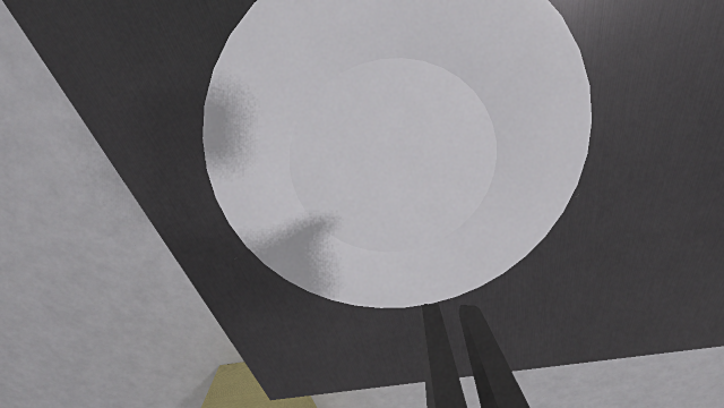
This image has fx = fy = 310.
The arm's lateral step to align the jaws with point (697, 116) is 180 millimetres to the right.
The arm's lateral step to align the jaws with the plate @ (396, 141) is 10 millimetres to the left.
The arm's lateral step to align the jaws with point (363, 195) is 32 millimetres to the left.
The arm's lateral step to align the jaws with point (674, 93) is 159 millimetres to the right.
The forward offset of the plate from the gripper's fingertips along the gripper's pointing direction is 123 millimetres.
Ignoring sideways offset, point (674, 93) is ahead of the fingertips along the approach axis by 130 millimetres.
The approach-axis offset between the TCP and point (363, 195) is 121 millimetres.
